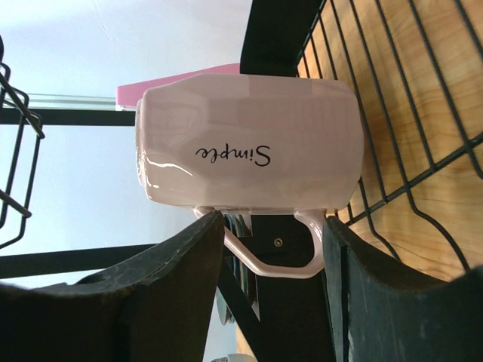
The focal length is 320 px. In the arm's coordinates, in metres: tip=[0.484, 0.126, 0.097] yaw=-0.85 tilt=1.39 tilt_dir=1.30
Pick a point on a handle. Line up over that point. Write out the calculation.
Handle: at (311, 216)
Where the gripper would land: (414, 215)
Error right in the picture ≈ -0.027 m
Error up in the picture ≈ 0.000 m
Picture right, in the arm's axes = (cos(yaw), sin(yaw)) = (cos(-0.85), sin(-0.85)) = (0.660, -0.751)
Picture up, in the arm's axes = (-sin(yaw), cos(yaw)) = (0.751, 0.660)
Move = error right × picture right + error up × picture up = -0.027 × (0.660, -0.751) + 0.000 × (0.751, 0.660) = (-0.018, 0.020) m
Target = tip + move = (0.484, 0.126) + (-0.018, 0.020) = (0.466, 0.146) m
Distance to move = √((-0.018)² + 0.020²) = 0.027 m
Lined up already (within 0.02 m)? 0.027 ≥ 0.02, so no
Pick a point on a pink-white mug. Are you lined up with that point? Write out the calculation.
Pink-white mug: at (251, 139)
Where the gripper would land: (414, 215)
Error right in the picture ≈ -0.002 m
Error up in the picture ≈ 0.037 m
Picture right, in the arm's axes = (cos(yaw), sin(yaw)) = (cos(-0.85), sin(-0.85)) = (0.660, -0.751)
Picture up, in the arm's axes = (-sin(yaw), cos(yaw)) = (0.751, 0.660)
Move = error right × picture right + error up × picture up = -0.002 × (0.660, -0.751) + 0.037 × (0.751, 0.660) = (0.026, 0.026) m
Target = tip + move = (0.484, 0.126) + (0.026, 0.026) = (0.510, 0.152) m
Distance to move = √(0.026² + 0.026²) = 0.037 m
Lined up (within 0.02 m)? 0.037 ≥ 0.02, so no
